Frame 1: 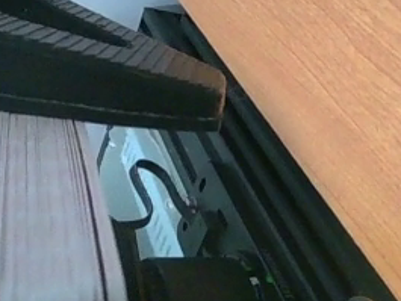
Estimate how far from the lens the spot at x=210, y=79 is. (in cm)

9 cm.

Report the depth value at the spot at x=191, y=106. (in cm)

8 cm.

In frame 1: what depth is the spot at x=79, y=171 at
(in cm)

8 cm.

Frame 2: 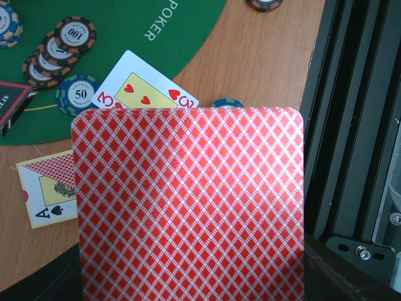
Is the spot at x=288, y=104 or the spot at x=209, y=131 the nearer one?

The spot at x=209, y=131.

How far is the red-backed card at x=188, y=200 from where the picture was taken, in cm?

7 cm.

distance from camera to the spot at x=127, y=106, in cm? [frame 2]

24 cm.

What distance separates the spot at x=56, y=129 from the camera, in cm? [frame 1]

9 cm.

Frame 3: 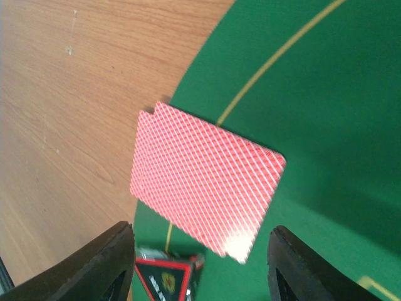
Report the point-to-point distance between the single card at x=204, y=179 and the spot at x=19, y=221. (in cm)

38 cm.

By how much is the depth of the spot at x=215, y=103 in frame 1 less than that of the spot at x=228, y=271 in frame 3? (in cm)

6 cm.

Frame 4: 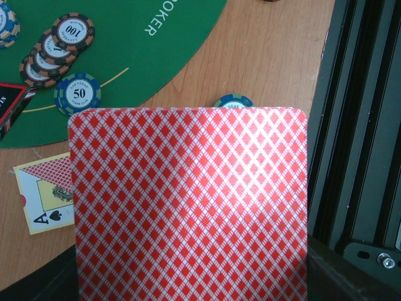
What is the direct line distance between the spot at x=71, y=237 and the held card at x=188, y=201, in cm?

22 cm.

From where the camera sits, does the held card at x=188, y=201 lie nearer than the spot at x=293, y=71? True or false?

True.

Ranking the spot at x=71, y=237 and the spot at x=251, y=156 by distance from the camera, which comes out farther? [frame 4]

The spot at x=71, y=237.

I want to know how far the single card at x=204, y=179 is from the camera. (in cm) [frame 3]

14 cm.

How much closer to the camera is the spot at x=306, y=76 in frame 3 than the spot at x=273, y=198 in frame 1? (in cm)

23 cm.

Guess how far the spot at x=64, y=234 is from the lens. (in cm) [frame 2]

25 cm.

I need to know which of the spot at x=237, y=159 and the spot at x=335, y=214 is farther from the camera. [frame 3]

The spot at x=237, y=159.

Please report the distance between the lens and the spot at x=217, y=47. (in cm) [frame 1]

40 cm.

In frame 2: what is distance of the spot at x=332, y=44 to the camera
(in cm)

26 cm.

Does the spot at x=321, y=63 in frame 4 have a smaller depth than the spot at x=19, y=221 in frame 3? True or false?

True.

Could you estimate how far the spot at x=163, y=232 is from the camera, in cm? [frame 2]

7 cm.

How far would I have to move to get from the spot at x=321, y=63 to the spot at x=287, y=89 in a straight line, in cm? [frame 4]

5 cm.

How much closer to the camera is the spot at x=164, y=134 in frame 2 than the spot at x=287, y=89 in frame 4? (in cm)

16 cm.

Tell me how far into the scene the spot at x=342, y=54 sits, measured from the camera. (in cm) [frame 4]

25 cm.

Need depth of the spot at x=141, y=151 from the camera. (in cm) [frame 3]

17 cm.

